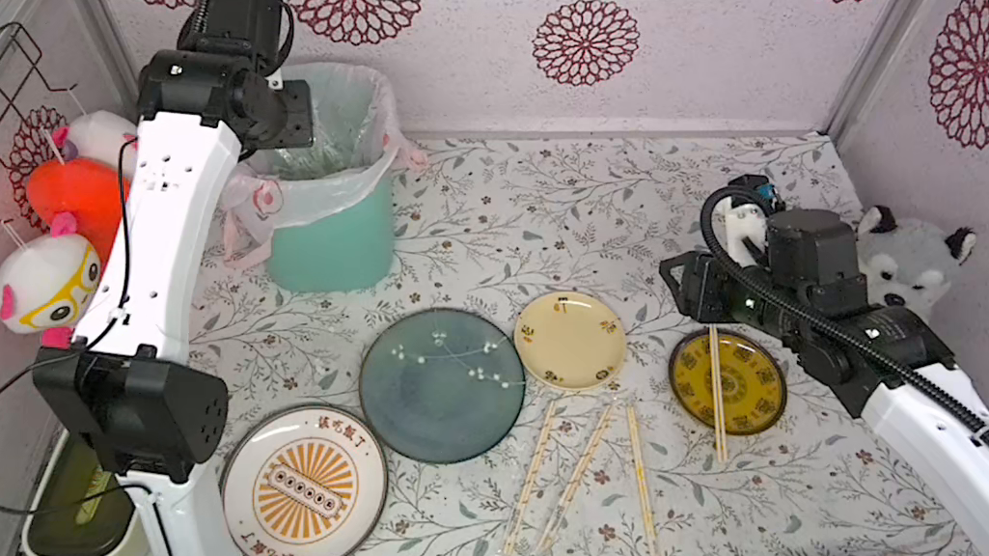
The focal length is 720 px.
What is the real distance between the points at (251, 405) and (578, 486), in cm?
42.6
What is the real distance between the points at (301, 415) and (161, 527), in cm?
34.1
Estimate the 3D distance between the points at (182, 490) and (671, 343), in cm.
66.8
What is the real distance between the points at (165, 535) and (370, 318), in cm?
46.3
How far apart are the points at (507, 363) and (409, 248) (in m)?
0.249
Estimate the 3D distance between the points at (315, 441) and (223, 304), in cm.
26.2
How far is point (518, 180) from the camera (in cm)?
118.9
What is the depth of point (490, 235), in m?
1.110
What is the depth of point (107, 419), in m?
0.515
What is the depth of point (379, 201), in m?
0.852
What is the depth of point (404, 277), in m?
1.062
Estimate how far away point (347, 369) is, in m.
0.966
